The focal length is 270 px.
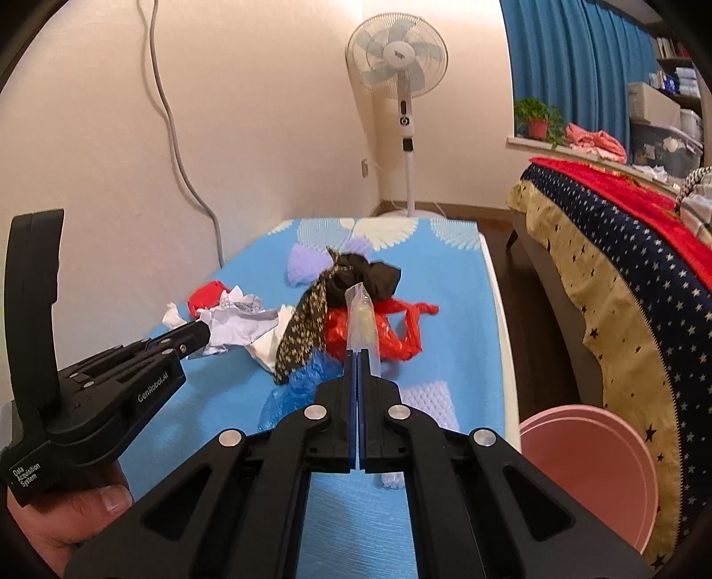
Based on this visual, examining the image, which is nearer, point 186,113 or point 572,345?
point 186,113

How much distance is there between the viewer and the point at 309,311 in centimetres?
26.5

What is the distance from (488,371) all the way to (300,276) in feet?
0.962

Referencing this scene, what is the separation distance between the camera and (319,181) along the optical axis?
0.824m

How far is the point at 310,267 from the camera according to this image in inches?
16.54

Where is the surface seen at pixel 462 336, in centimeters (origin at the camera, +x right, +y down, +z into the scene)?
(11.6, 4.8, 28.1)

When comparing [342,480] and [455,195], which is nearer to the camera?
[342,480]

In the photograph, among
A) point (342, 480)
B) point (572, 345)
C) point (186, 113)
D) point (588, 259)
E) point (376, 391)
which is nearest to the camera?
point (376, 391)

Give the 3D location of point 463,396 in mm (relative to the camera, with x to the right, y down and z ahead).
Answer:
(98, 93, 221)

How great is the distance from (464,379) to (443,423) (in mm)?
61

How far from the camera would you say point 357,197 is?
1195mm

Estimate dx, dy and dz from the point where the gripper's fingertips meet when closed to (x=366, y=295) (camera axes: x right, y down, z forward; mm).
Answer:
(6, -35, 52)

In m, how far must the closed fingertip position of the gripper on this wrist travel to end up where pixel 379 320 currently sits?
0.105

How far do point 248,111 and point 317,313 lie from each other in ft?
1.610

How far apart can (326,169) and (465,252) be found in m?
0.626

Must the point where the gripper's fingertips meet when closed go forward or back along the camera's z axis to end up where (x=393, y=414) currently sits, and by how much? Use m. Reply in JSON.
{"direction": "back", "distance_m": 0.051}

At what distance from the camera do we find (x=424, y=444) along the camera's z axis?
0.064m

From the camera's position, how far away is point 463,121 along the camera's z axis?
1.163 m

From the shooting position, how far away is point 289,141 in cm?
62.5

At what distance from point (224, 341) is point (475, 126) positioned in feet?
5.009

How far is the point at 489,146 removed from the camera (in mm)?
1203

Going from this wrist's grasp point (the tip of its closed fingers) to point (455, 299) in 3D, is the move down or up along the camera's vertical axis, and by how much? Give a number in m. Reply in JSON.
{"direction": "up", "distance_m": 0.028}

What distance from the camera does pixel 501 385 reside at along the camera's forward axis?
0.695ft

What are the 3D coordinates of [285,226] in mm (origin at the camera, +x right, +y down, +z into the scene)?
(-167, -158, 622)

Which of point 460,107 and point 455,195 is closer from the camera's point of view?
point 460,107

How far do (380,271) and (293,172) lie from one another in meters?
0.553

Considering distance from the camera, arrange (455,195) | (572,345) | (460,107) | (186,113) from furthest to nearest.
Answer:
(455,195)
(460,107)
(572,345)
(186,113)
